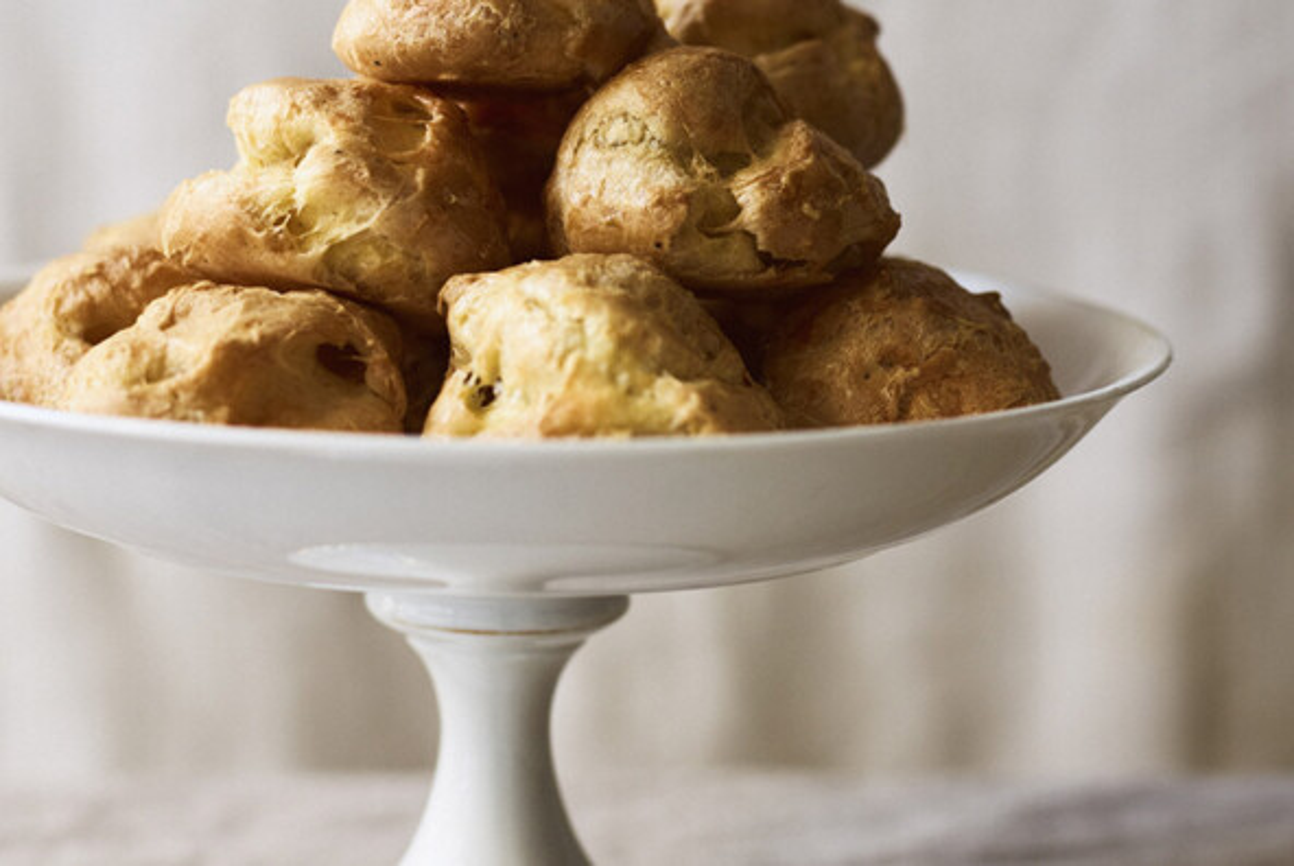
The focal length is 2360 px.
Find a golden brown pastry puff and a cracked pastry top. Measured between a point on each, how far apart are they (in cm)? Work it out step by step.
Golden brown pastry puff: pixel (713, 180), depth ≈ 43.5 cm
Cracked pastry top: pixel (342, 197), depth ≈ 42.7 cm
Difference across the image ≈ 6.7 cm
Depth difference = 43.5 - 42.7 = 0.8 cm
Total distance = √(difference across the image² + depth difference²) = √(6.7² + 0.8²) = 6.7 cm
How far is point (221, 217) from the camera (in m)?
0.430
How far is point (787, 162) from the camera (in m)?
0.437
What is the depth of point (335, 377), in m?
0.412
